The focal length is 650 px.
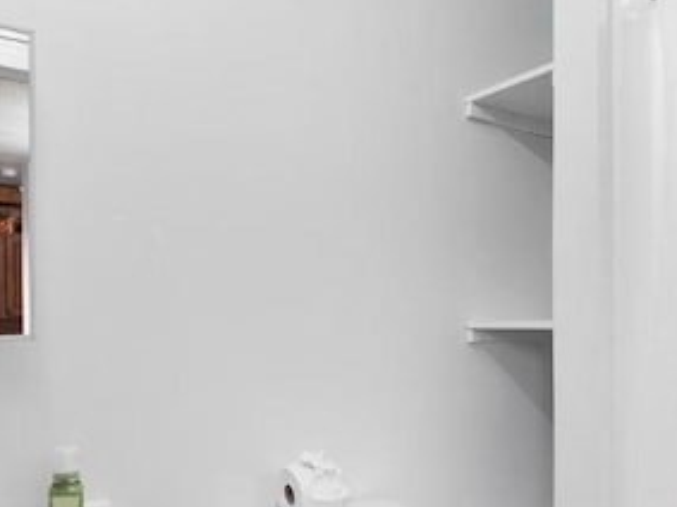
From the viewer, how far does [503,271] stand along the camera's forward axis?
203 centimetres

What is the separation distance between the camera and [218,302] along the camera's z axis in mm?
1454

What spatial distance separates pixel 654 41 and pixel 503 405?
113 centimetres

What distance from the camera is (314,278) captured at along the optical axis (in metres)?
1.61

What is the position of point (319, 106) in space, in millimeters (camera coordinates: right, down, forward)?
(-48, -368, 1654)

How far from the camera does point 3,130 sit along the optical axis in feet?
3.98

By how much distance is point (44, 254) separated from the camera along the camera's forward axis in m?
1.25

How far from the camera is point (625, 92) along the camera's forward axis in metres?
1.32

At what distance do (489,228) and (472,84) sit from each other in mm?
439

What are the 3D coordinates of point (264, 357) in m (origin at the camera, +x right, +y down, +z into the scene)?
(-0.17, 0.25, 1.51)

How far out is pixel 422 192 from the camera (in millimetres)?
1843

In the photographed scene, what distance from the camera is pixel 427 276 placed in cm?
184

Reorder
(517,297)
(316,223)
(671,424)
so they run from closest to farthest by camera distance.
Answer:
(671,424) → (316,223) → (517,297)

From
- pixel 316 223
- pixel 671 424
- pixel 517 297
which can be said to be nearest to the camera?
pixel 671 424

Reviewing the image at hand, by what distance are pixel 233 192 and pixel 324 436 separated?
64 cm

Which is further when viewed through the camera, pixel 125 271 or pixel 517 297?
pixel 517 297

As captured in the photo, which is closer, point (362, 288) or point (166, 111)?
point (166, 111)

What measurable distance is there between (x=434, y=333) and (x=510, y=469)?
1.77 feet

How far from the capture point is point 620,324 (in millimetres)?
1308

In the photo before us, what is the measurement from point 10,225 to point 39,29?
39cm

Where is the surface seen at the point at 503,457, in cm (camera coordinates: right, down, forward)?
(51, 64, 197)

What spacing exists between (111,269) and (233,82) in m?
0.52
